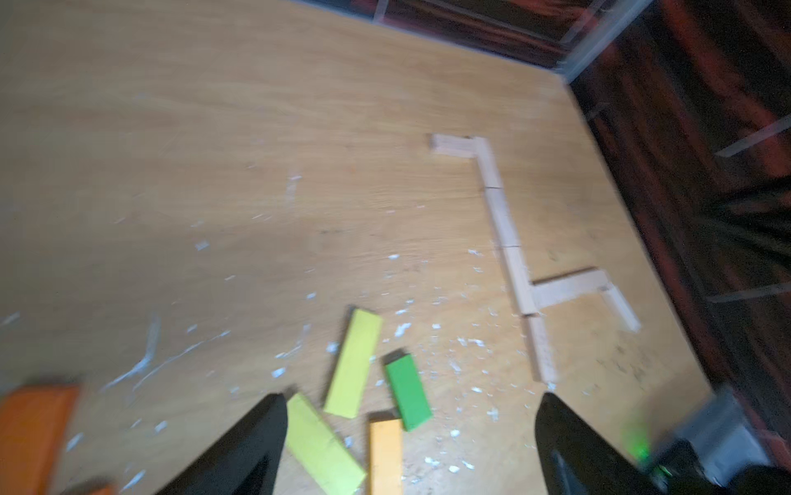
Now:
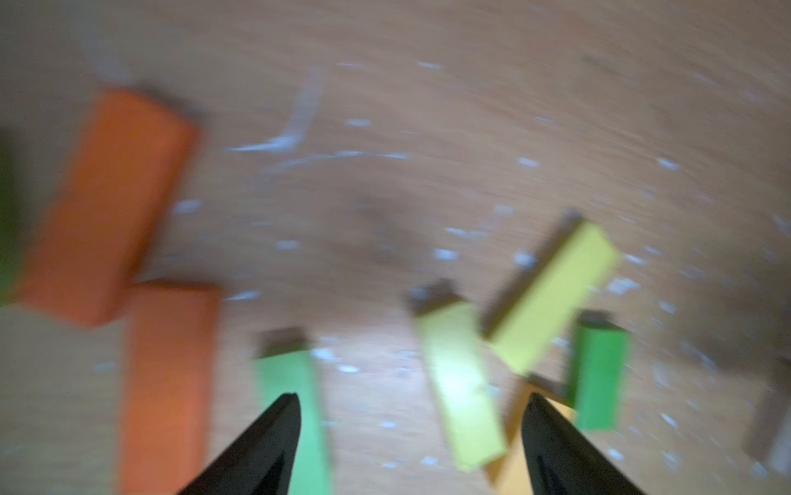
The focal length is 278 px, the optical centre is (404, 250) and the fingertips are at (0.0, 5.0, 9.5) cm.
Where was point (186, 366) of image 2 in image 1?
out of view
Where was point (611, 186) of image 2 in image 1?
[367, 282]
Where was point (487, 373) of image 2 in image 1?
[336, 430]
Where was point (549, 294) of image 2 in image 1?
[350, 359]
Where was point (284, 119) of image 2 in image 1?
[142, 349]
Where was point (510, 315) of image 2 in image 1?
[331, 385]
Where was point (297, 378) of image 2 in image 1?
out of view
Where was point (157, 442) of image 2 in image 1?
out of view
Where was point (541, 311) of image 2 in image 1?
[349, 371]
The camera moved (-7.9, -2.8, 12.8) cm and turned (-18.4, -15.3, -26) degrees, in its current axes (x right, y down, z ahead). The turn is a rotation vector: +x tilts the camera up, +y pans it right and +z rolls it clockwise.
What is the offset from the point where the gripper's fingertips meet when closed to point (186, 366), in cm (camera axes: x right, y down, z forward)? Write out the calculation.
Match in image 1: out of view, so can't triangulate
Depth by eye ≈ 12.1 cm
Right of the camera ≈ -9.5 cm
Down from the camera ≈ 4.8 cm
Offset = (right, down, depth) − fingertips = (-9.5, 4.8, 12.1) − (0.0, 5.0, 9.5) = (-9.5, -0.2, 2.6) cm
Between the fingers? no
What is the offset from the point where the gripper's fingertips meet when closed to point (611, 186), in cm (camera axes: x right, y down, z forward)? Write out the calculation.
Match in image 1: (367, 282)
Lens distortion: small
With the camera's turn undone = (367, 282) rotated by (18.4, 15.3, 26) degrees = (450, 191)
Shift in x = 450 − 611 = -161 px
Pixels from centre = 450 − 404 = 46 px
Depth = (focal length × move right − pixels from centre × move ahead) / shift = (278 × (-7.9) − 46 × 12.8) / (-161) = (-2196.2 − 588.8) / (-161) = -2785 / (-161) = 17.3 cm
Right of the camera ≈ 12.9 cm
Down from the camera ≈ -3.7 cm
Offset = (right, down, depth) − fingertips = (12.9, -3.7, 17.3) − (0.0, 5.0, 9.5) = (12.9, -8.7, 7.8) cm
Between the fingers? no
